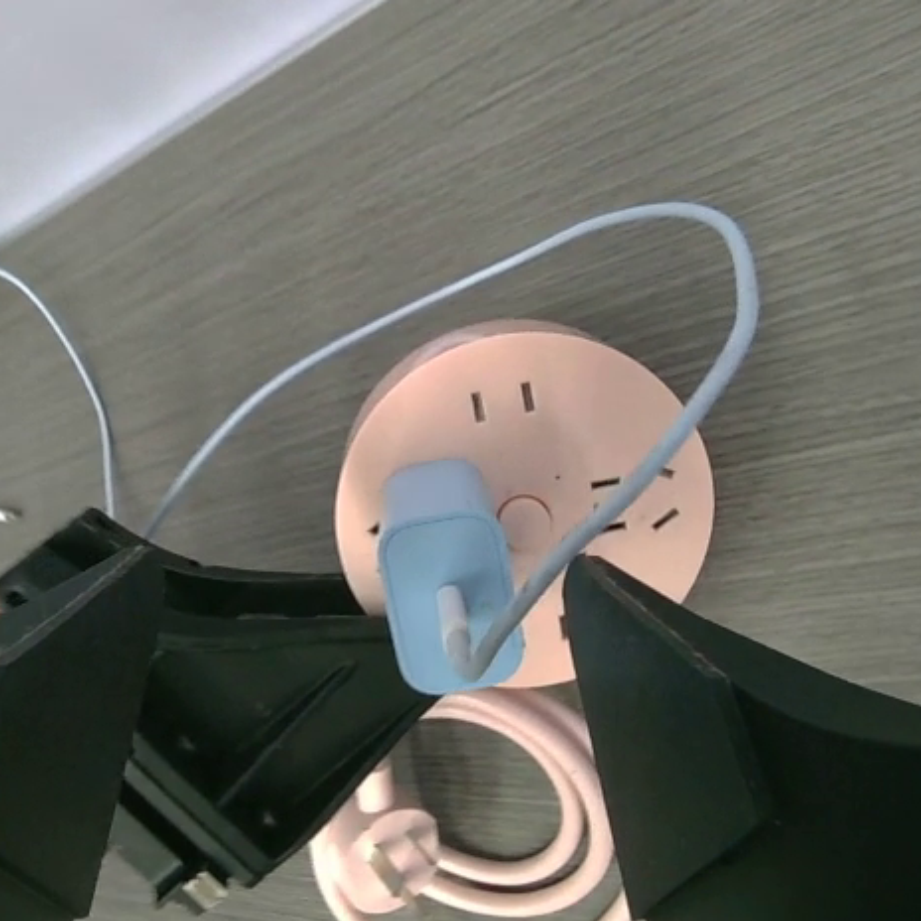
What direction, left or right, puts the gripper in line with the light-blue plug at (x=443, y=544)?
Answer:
For the light-blue plug at (x=443, y=544), it's right.
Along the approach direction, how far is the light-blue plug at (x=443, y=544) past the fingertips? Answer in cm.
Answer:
Estimated 1.3 centimeters.
